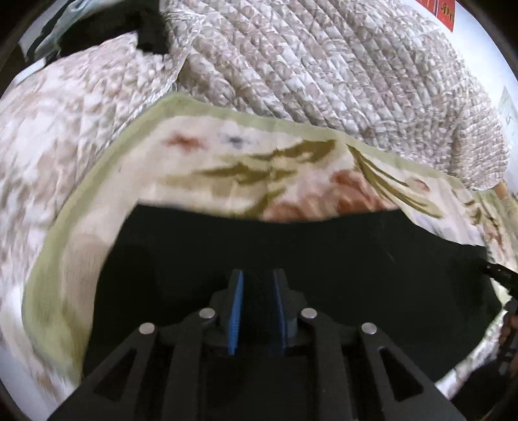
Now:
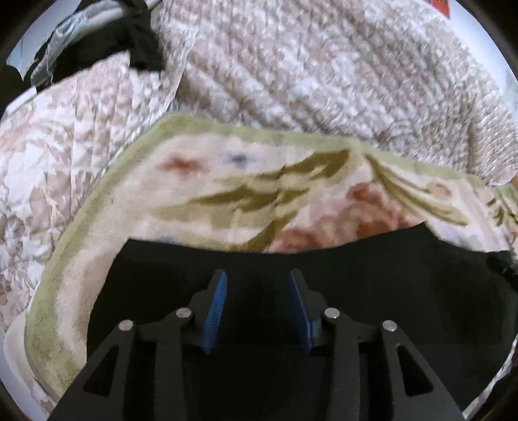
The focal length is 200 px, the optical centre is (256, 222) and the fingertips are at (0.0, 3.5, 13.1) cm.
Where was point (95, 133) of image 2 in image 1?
[103, 107]
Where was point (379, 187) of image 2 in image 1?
[360, 175]
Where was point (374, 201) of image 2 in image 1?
[355, 185]
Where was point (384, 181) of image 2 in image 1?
[365, 170]
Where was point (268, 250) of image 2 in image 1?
[262, 218]
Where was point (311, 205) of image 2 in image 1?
[298, 184]
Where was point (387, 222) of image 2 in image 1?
[365, 203]
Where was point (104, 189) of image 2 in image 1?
[110, 160]
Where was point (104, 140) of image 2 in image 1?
[111, 114]
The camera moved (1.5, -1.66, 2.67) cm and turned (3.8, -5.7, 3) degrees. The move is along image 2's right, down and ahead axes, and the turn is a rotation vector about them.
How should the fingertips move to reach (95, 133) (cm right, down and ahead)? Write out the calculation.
Same point in image 1: (103, 107)
Lens distortion: significant, but it mostly cancels in the depth
Corrected for the turn = (103, 107) rotated by (-3.8, 5.7, -3) degrees = (132, 138)
Parallax in x = 132 - 95 = 37 px
Pixels from centre = 132 - 256 = -124 px
Depth = (focal length × move right - pixels from centre × move ahead) / parallax = (200 × 1.5 - (-124) × 2.67) / 37 = (300 - (-331.08)) / 37 = 631.08 / 37 = 17.1 cm
Right of the camera ≈ -20.2 cm
Down from the camera ≈ -11.1 cm
Offset = (right, down, depth) - fingertips = (-20.2, -11.1, 17.1) - (0.0, 3.5, 13.1) = (-20.2, -14.6, 4.0) cm
Between the fingers? no
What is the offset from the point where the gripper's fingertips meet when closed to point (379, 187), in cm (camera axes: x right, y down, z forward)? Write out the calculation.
Same point in image 1: (360, 175)
Lens distortion: too large to triangulate
Estimated depth ≈ 23.4 cm
Right of the camera ≈ 16.9 cm
Down from the camera ≈ -4.7 cm
Offset = (right, down, depth) - fingertips = (16.9, -4.7, 23.4) - (0.0, 3.5, 13.1) = (16.9, -8.2, 10.3) cm
Between the fingers? no
